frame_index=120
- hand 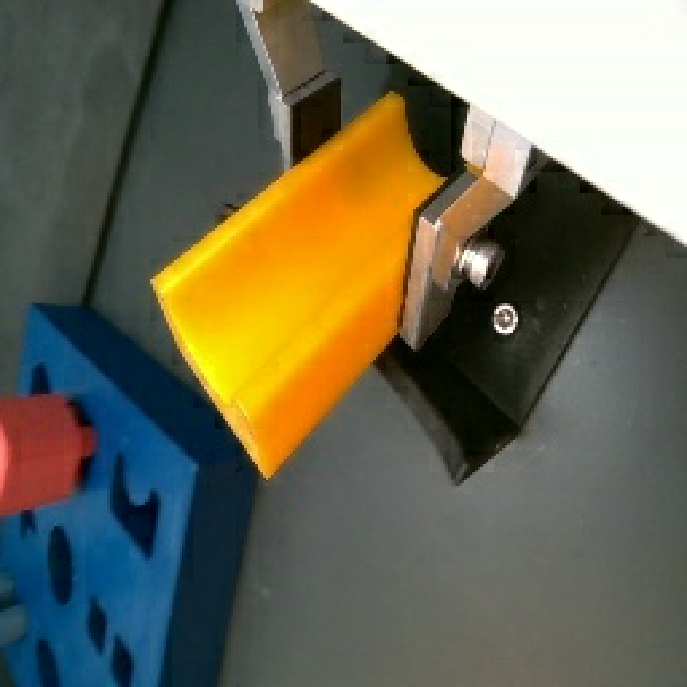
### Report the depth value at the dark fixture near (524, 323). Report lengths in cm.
16.8 cm

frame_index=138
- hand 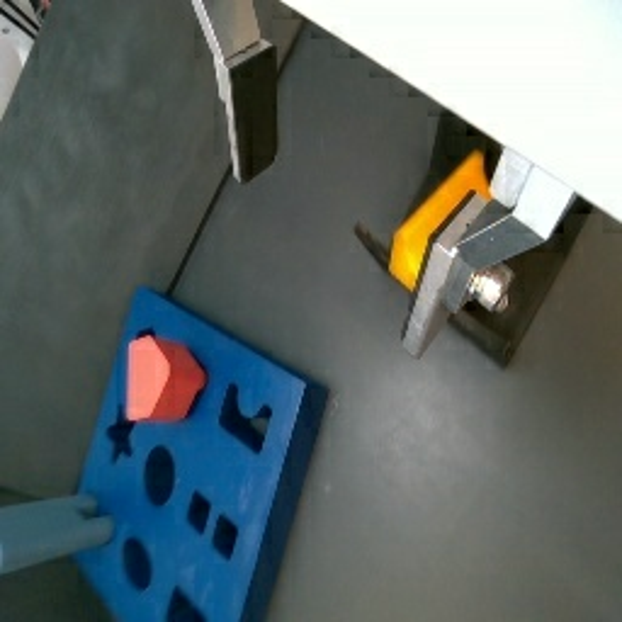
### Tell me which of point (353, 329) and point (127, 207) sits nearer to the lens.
Point (353, 329)

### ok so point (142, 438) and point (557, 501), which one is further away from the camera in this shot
Point (142, 438)

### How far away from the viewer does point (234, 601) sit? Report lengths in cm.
31.0 cm

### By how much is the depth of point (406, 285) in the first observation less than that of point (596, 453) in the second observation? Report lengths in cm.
12.4 cm

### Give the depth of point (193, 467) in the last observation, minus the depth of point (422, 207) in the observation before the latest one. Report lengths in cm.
23.3 cm

